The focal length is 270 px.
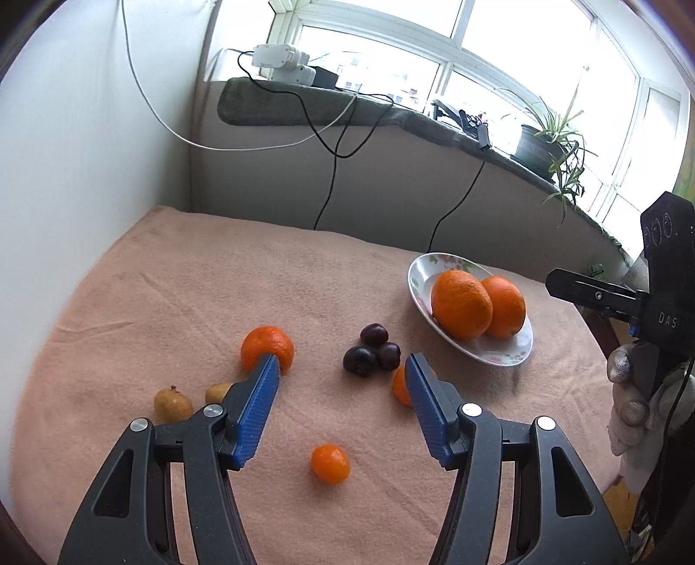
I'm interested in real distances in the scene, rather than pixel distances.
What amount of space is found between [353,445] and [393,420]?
40 millimetres

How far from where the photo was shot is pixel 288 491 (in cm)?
13.2

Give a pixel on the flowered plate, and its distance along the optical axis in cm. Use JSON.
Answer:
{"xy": [513, 354], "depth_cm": 24.6}

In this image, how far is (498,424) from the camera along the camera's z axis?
64 millimetres

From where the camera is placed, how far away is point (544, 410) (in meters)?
0.218

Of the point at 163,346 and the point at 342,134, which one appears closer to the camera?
the point at 163,346

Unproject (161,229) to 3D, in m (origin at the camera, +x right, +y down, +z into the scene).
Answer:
(-0.235, -0.077, 0.282)

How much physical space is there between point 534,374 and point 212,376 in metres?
0.351

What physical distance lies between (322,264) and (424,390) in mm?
237

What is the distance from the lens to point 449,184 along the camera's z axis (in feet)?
1.516

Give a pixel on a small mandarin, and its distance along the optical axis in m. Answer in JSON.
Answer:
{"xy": [330, 463], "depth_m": 0.139}

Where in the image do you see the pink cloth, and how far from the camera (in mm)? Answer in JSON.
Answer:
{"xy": [174, 278], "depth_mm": 235}

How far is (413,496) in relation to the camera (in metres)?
0.142

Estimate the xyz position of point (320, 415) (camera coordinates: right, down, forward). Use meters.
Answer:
(-0.016, 0.093, 0.181)

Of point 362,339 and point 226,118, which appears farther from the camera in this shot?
point 226,118

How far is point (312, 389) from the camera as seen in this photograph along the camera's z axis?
19.8 cm

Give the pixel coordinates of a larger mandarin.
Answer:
(267, 348)

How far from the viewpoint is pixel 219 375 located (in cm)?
18.1

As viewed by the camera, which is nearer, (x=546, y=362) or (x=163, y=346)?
(x=163, y=346)

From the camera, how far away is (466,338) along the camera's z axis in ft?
0.781

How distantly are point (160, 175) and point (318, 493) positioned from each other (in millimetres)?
439
